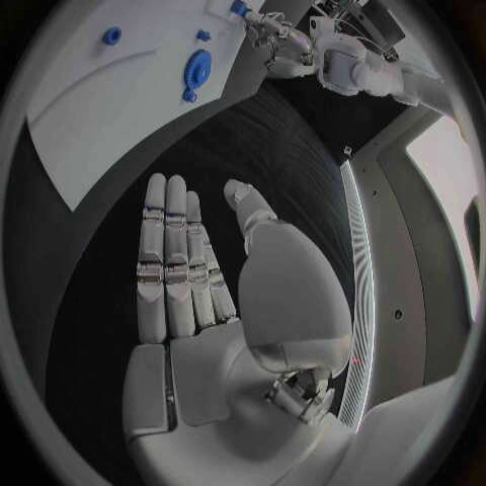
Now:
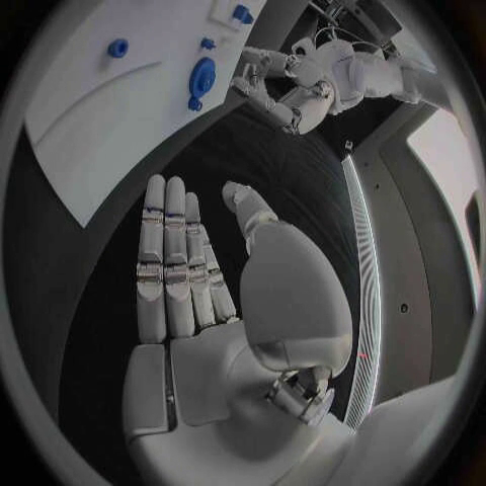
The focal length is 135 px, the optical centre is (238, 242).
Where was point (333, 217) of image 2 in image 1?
[329, 220]
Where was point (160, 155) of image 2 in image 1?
[153, 145]
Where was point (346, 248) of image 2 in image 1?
[342, 252]
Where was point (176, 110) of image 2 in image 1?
[170, 101]
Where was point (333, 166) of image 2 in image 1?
[331, 170]
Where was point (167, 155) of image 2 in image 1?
[160, 145]
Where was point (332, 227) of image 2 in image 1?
[328, 230]
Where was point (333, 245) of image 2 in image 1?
[329, 248]
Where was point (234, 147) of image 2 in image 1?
[232, 145]
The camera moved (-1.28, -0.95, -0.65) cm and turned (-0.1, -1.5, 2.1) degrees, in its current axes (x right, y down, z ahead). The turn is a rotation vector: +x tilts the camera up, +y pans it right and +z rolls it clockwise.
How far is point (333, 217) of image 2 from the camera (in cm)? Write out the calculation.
Match in image 1: (329, 220)
Lens distortion: too large to triangulate
Estimated depth ≈ 115.9 cm
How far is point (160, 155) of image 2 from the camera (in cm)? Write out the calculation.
Match in image 1: (153, 145)
Lens distortion: too large to triangulate
Estimated depth ≈ 21.1 cm
